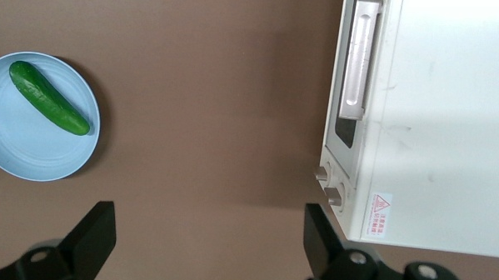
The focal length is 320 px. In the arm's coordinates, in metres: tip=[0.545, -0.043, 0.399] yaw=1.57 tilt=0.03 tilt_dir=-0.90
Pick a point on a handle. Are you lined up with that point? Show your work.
Handle: pixel (368, 8)
Spot straight below the gripper: (237, 89)
Offset right in the image ≈ 0.148 m
Offset up in the image ≈ 0.111 m
Image right, in the arm's axes = (cos(yaw), sin(yaw)) = (cos(1.57), sin(1.57)) = (0.001, 1.000)
Image up, in the arm's axes = (-sin(yaw), cos(yaw)) = (-1.000, 0.001)
Move = offset right × image right + offset up × image up = 0.148 × (0.001, 1.000) + 0.111 × (-1.000, 0.001) = (-0.111, 0.148) m
Target = tip + move = (0.545, -0.043) + (-0.111, 0.148) = (0.434, 0.105) m
Length of the move = √((-0.111)² + 0.148²) = 0.185 m
Lined up (within 0.02 m)? 0.185 ≥ 0.02, so no
